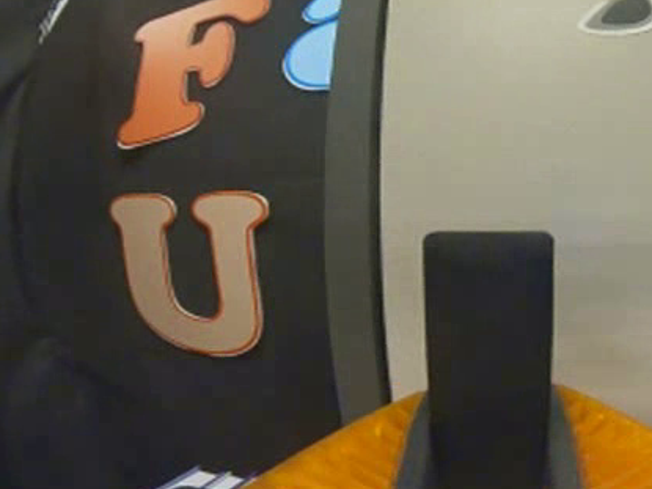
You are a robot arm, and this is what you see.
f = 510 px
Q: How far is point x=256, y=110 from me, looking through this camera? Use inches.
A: Approx. 29.2 inches.
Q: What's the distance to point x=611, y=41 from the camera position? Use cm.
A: Approx. 16.3 centimeters.
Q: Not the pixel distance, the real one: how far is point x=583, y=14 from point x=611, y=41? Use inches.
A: Approx. 0.7 inches.
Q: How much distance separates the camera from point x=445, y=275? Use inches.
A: Approx. 4.9 inches.
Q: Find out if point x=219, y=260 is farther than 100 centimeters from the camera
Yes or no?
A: No.
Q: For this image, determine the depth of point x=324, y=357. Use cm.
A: Approx. 69.9 centimeters.
